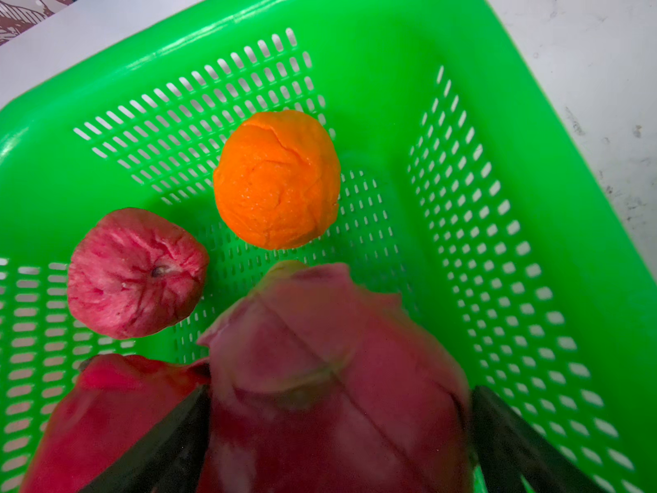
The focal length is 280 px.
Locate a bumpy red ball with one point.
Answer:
(137, 272)

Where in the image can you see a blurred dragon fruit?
[332,342]

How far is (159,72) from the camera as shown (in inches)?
5.38

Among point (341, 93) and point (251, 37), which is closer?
point (251, 37)

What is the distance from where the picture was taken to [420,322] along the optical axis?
16.4 centimetres

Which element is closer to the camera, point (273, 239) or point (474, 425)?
point (474, 425)

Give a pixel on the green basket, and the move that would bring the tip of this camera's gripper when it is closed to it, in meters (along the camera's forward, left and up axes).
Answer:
[588,214], offset (-0.021, -0.068, 0.058)

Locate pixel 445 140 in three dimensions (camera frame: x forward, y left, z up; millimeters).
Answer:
(124, -54, 45)

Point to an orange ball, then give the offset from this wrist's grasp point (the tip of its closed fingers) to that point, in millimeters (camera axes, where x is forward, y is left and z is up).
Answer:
(276,178), offset (35, 29, 80)

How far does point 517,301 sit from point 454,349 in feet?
0.205

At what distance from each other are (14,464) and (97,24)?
0.389 meters

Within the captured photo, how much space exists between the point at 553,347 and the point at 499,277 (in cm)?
2.9

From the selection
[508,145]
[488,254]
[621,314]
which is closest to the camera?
[621,314]

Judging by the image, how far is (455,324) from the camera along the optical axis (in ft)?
0.502

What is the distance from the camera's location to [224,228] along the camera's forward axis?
0.683ft

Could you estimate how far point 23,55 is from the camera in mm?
337

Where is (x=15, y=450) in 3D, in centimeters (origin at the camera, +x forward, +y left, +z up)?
(14.1, 15.0, -9.1)

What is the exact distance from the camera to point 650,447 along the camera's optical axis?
6.9 cm

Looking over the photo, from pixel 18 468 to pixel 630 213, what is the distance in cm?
34.4

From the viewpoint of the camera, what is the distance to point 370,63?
0.138 m

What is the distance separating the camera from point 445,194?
0.135 metres
